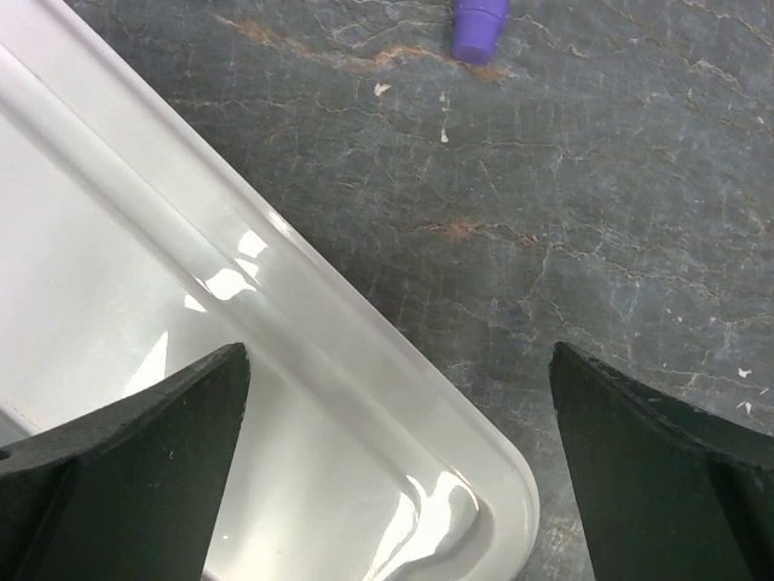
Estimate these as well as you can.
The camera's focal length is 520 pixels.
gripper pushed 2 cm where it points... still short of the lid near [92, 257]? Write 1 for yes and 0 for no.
1
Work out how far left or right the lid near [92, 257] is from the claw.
9.6 cm left to line up with the lid near [92, 257].
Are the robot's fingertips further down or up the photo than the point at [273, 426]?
In the photo, the robot's fingertips appear further up.
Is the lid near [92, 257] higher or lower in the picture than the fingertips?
The lid near [92, 257] is higher in the picture.
